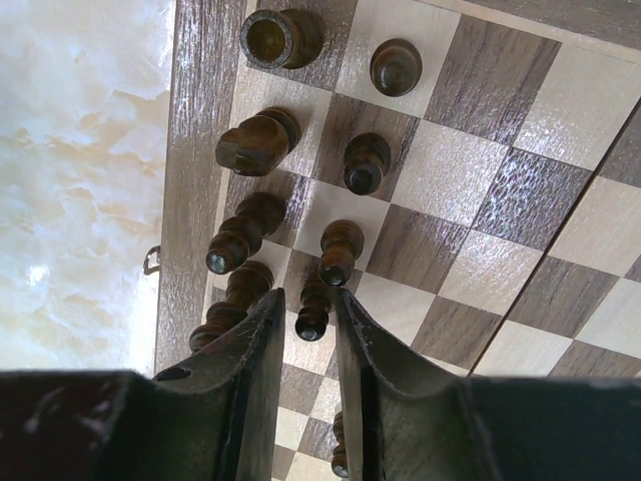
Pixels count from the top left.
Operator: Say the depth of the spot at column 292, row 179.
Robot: ~14.4cm
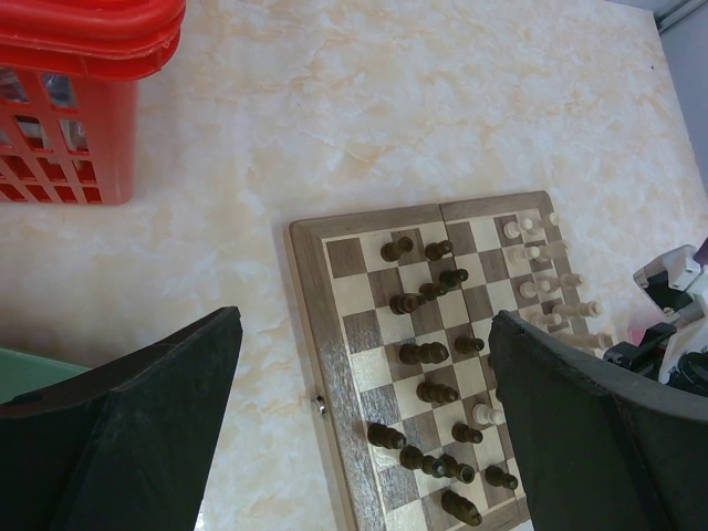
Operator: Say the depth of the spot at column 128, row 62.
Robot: ~12.4cm
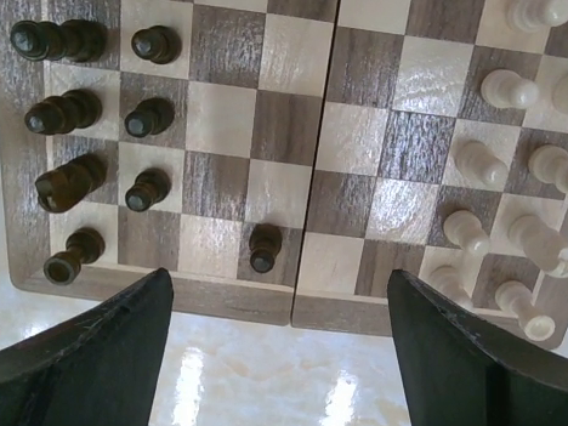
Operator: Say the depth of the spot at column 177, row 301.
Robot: ~24.2cm
